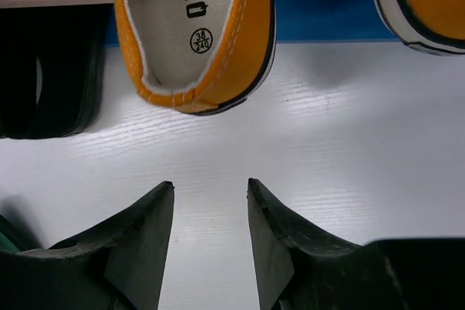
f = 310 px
whats the distance to the orange sneaker @ (200, 33) from the gripper fingers
A) 0.048 m
B) 0.070 m
C) 0.103 m
B) 0.070 m
